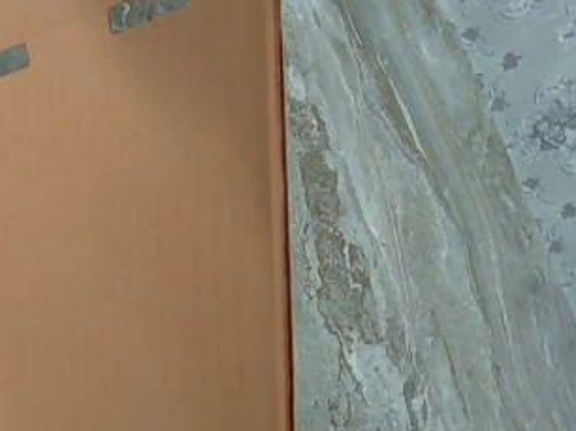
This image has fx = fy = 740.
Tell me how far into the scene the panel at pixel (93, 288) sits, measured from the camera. That's 0.139 m.
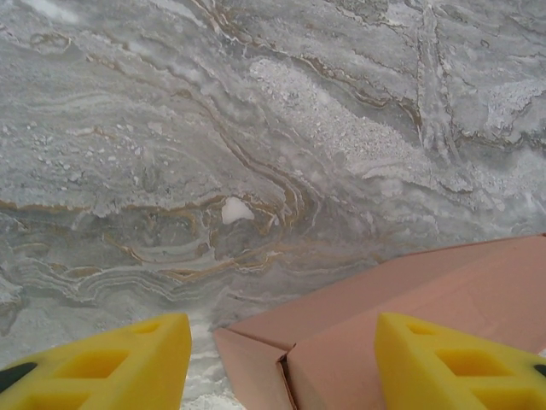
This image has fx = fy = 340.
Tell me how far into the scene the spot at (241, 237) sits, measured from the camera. That's 0.218 m.
